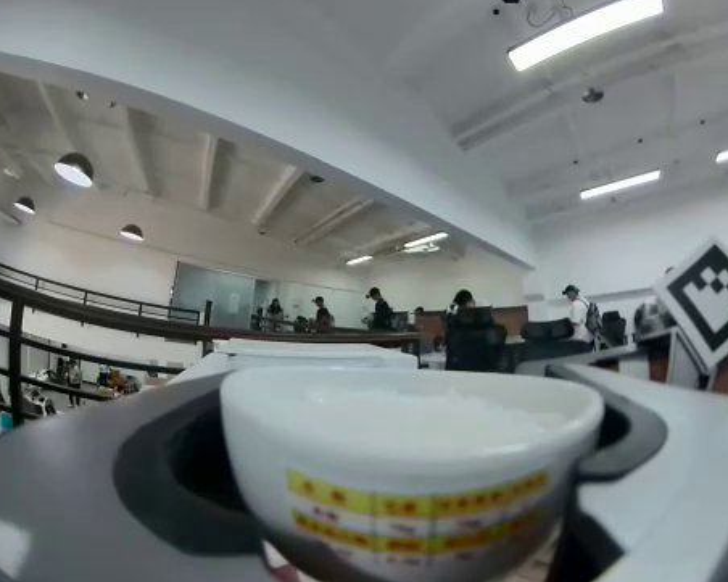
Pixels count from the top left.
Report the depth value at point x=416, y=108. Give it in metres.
Roughly 2.18 m
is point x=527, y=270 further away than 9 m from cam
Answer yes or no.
No
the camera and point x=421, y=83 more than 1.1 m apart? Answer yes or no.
Yes
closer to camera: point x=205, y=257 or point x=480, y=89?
Point x=480, y=89
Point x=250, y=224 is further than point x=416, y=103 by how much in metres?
Roughly 3.54 m
